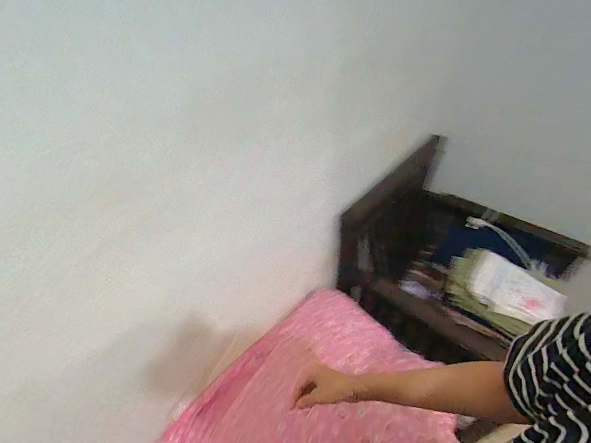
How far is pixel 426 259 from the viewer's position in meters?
1.23

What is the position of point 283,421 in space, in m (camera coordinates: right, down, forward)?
(-0.026, 0.440, 0.647)

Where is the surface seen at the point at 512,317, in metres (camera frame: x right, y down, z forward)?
(0.567, 0.250, 0.768)

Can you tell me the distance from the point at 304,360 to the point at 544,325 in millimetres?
496

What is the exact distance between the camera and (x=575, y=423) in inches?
9.58

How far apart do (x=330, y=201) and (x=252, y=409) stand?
582 millimetres

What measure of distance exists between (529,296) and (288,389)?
0.68 m

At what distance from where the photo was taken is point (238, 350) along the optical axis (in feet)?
2.77

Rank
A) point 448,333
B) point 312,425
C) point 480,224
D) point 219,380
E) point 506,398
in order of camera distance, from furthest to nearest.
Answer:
point 480,224 → point 448,333 → point 219,380 → point 312,425 → point 506,398

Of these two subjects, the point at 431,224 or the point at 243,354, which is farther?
the point at 431,224

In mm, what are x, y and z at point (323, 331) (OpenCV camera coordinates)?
(74, 293, 784)

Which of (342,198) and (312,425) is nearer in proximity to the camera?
(312,425)

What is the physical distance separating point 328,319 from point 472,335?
0.41m

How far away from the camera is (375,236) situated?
4.211 feet

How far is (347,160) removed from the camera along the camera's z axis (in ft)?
2.74

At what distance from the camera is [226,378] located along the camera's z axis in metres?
0.75

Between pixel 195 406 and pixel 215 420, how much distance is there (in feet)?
0.20

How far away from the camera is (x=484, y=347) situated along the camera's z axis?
816mm

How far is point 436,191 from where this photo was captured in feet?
3.92

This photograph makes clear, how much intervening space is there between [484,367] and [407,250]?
0.90 meters

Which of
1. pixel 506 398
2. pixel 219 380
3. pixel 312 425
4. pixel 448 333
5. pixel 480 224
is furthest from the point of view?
pixel 480 224

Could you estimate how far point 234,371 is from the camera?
77.0 centimetres

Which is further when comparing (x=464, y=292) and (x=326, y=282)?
(x=326, y=282)
